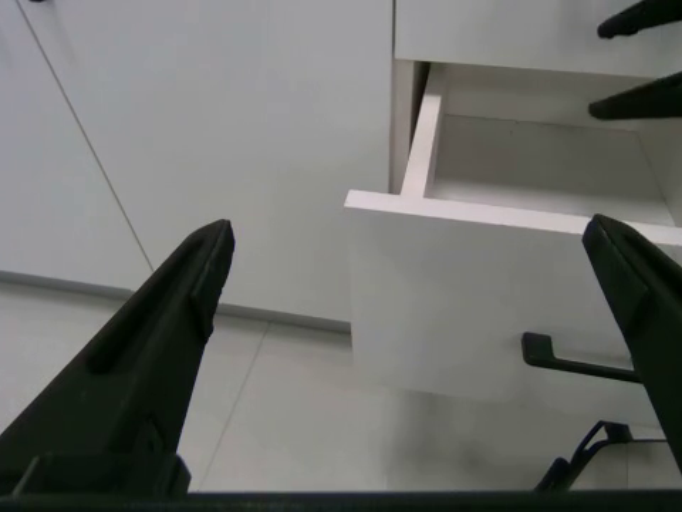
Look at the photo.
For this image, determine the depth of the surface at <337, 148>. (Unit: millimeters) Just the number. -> 535
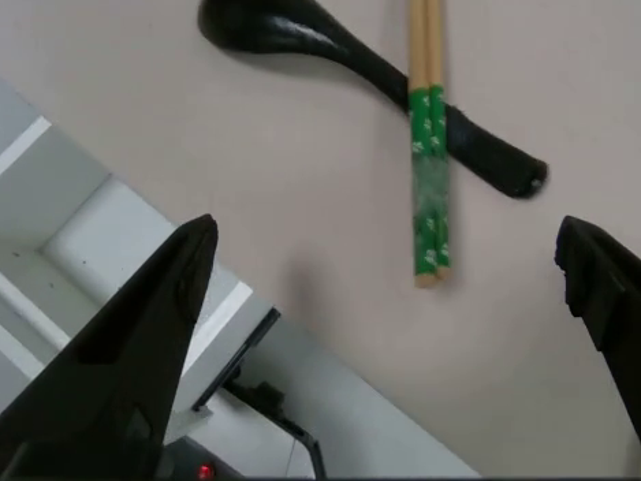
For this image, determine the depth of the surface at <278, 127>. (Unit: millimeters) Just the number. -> 199
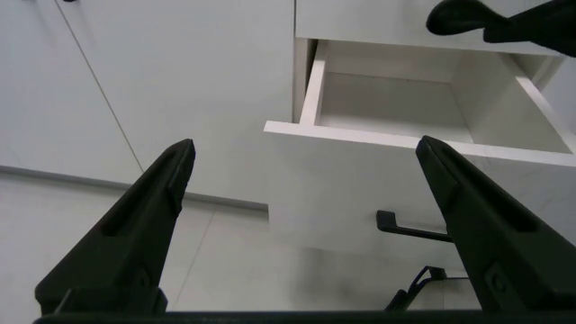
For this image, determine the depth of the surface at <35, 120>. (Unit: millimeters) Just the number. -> 685
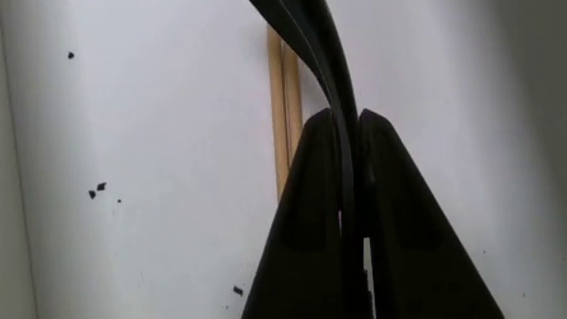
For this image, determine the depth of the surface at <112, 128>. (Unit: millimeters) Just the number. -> 196
